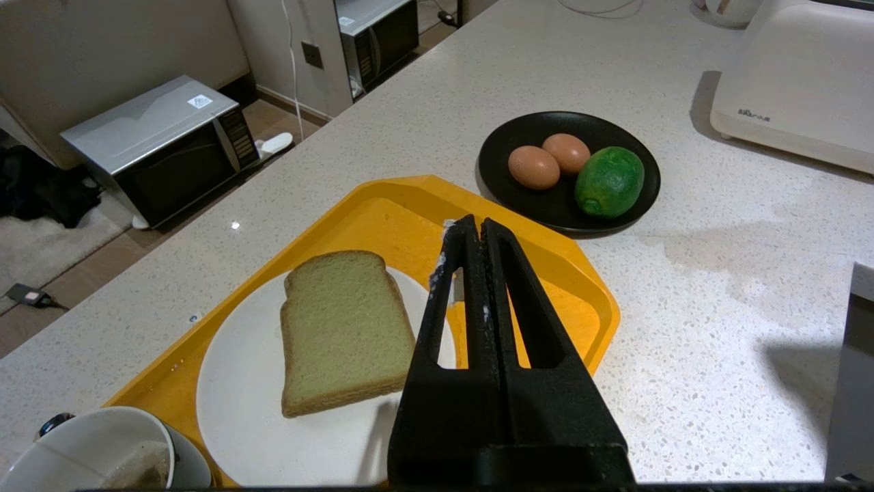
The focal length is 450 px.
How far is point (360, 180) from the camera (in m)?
0.529
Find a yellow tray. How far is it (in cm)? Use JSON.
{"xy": [399, 209], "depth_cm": 49.5}
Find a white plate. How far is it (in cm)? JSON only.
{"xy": [323, 448], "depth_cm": 33.1}
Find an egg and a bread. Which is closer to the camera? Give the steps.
Egg: at (535, 171), depth ≈ 48.2 cm
Bread: at (347, 333), depth ≈ 37.1 cm
Depths: 37.1 < 48.2
Closer to the camera: bread
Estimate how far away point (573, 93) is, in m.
0.639
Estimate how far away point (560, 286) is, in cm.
42.7
